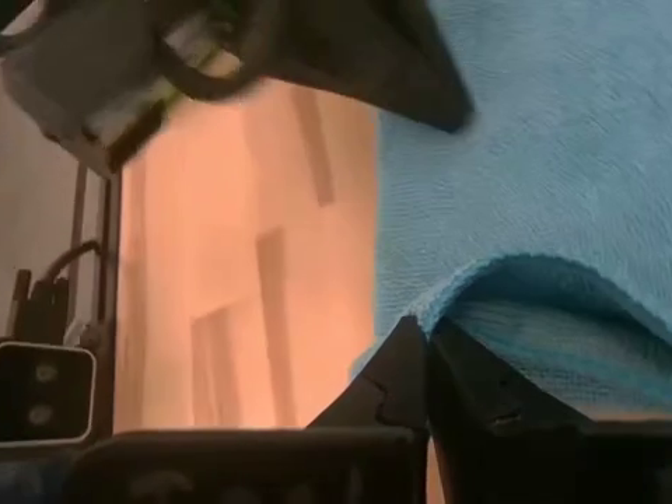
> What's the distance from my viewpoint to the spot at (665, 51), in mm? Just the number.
137
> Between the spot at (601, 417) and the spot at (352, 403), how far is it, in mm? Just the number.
89
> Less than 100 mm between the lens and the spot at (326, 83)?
no
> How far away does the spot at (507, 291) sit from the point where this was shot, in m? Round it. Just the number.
0.14
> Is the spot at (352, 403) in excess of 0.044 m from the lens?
yes
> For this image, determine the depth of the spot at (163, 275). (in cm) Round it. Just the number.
24
